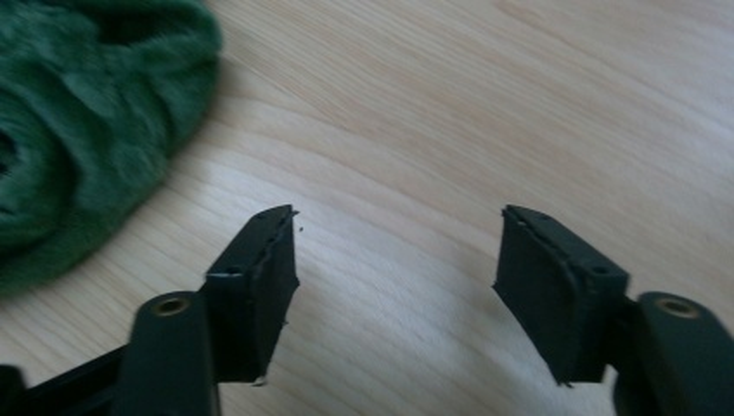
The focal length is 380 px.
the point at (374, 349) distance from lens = 10.9 centimeters
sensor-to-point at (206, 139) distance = 13.8 centimeters
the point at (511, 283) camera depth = 9.5 centimeters
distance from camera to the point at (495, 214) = 12.6 centimeters
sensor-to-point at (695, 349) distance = 5.5 centimeters
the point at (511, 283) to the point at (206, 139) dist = 11.4 centimeters
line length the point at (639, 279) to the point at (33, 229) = 18.1 centimeters
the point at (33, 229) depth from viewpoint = 10.6 centimeters
